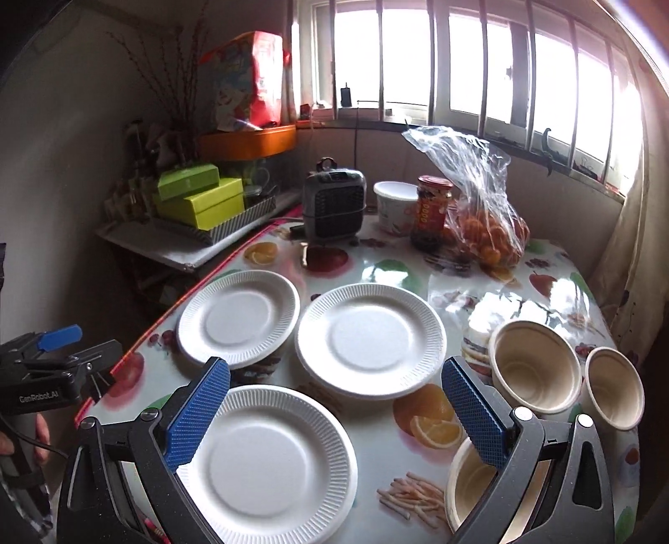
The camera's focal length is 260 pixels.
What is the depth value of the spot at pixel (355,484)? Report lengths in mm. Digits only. 165
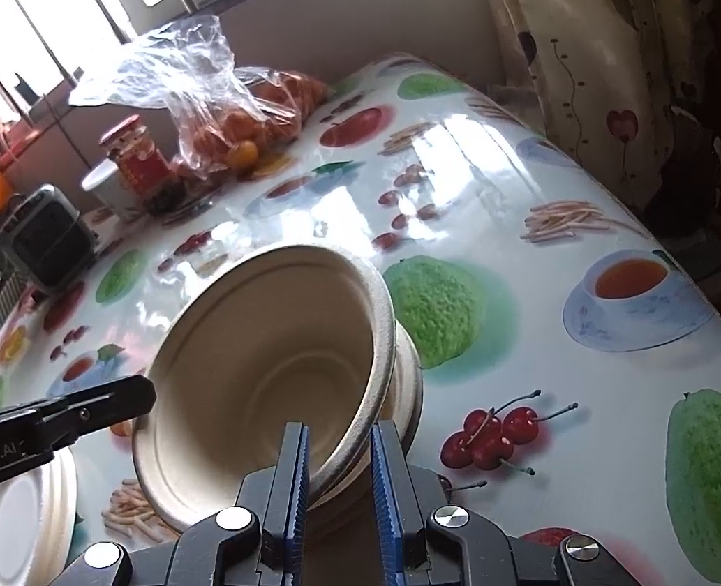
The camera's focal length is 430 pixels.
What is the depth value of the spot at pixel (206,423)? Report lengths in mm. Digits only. 190
